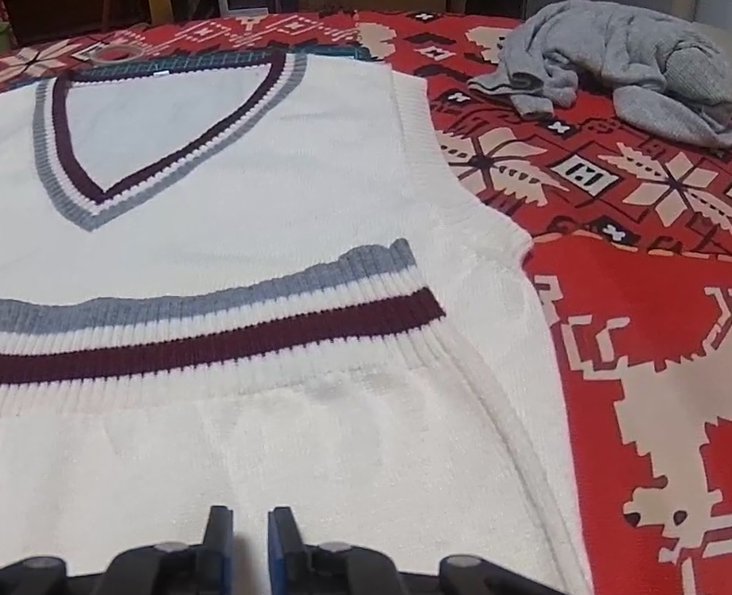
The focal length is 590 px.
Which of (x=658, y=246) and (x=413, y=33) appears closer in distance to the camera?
(x=658, y=246)

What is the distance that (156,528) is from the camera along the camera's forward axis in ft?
0.550

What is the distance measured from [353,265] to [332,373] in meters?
0.054

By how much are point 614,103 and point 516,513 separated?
32.2cm

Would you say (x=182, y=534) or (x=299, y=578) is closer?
(x=299, y=578)

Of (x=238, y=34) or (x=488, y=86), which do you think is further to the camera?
(x=238, y=34)

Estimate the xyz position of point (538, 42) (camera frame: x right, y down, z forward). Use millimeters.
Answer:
(134, -189, 399)

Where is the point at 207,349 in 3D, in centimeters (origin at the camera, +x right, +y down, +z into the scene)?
(-5.9, 1.9, 21.6)

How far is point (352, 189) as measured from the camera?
0.959 feet

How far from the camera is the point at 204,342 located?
0.716ft

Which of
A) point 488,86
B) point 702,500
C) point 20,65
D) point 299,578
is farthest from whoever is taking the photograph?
point 20,65

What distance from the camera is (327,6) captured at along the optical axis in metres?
1.522

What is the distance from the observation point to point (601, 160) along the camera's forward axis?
1.111ft

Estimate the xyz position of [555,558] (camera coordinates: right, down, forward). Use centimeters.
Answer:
(6.2, 7.7, 16.5)

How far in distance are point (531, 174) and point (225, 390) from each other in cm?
20.6

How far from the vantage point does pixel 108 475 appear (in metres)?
0.180

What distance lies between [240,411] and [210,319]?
46 mm

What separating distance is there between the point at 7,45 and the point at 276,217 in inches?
65.42

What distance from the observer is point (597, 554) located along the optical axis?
175 millimetres

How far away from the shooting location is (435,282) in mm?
241

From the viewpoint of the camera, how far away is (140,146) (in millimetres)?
327

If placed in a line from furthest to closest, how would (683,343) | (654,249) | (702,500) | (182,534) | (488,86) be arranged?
(488,86), (654,249), (683,343), (702,500), (182,534)

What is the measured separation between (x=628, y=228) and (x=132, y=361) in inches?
9.92
